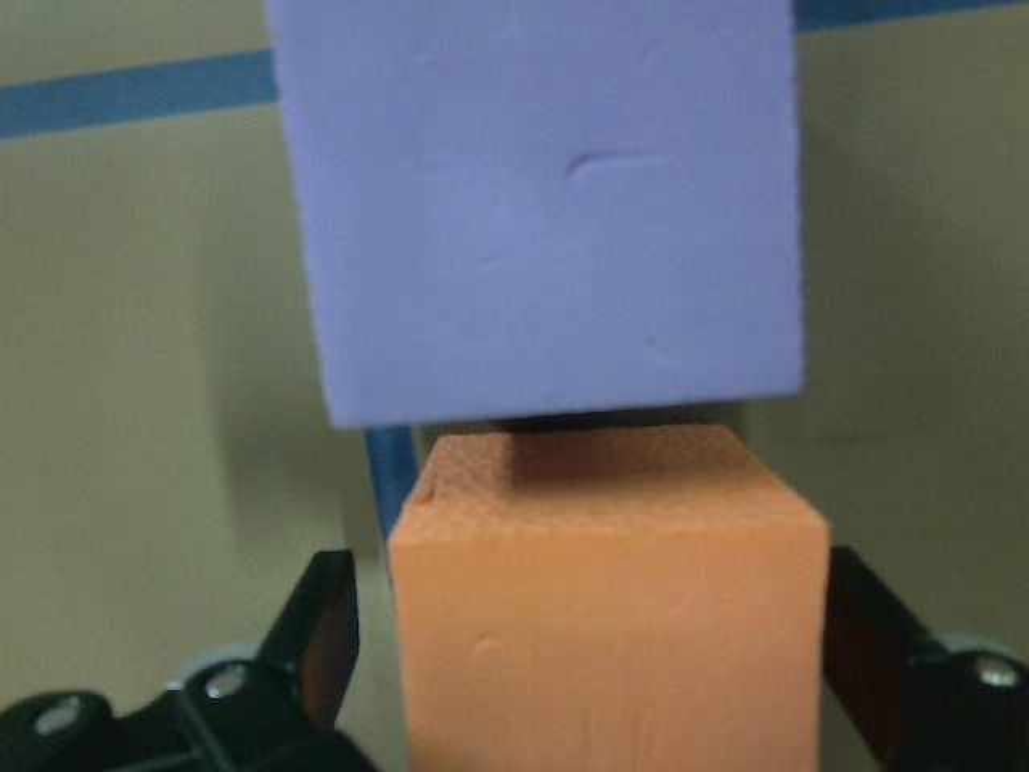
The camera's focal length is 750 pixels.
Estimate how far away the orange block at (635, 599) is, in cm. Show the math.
True size ~ 5.7 cm
Edge pixels: (396, 599), (822, 599)
Apparent size = 822 - 396 = 426 px
Distance = focal length * true size / apparent size = 750 * 5.7 / 426 = 10.0 cm
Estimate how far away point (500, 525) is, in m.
0.10
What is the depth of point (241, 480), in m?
0.16
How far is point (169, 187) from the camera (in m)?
0.15
